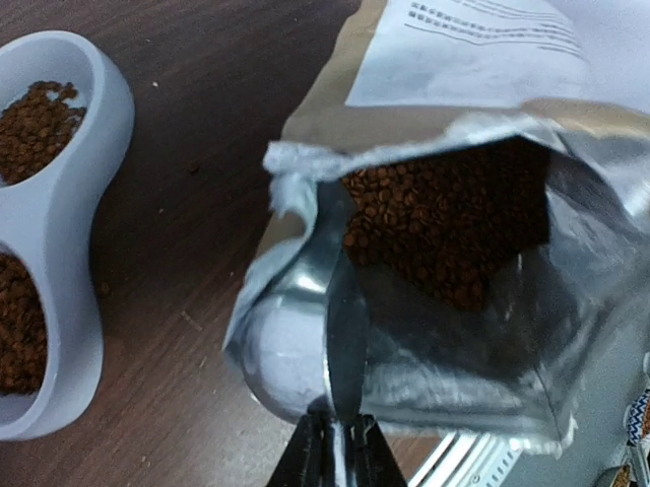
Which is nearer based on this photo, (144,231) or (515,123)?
(515,123)

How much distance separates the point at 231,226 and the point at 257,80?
135 mm

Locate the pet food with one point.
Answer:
(437, 218)

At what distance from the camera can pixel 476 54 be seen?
103 millimetres

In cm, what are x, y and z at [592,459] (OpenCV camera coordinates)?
(42.9, 34.1, 38.4)

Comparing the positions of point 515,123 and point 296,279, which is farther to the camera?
point 296,279

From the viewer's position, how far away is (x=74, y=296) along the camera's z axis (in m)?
0.172

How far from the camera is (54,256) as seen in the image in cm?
15.9

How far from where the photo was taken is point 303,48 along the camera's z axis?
0.292 metres

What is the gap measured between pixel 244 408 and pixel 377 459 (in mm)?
191

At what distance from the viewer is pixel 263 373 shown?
0.091 meters

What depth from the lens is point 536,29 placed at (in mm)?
95

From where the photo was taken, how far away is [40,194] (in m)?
0.152

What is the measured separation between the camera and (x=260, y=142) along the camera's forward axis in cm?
26.3

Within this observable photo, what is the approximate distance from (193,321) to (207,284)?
0.093 feet

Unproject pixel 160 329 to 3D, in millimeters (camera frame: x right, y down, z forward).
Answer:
(-122, 53, 217)

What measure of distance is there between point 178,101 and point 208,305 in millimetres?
166

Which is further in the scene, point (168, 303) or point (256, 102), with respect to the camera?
point (256, 102)
